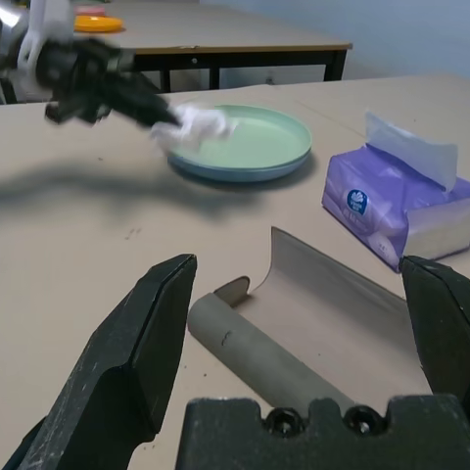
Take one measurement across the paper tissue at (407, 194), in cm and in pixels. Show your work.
True span ≈ 14.0 cm
Opposite edges: (352, 151), (469, 242)
Span in pixels = √((469 − 352)² + (242 − 151)²) = 148 px
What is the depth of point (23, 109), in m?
0.563
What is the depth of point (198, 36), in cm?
128.3
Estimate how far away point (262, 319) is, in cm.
26.8
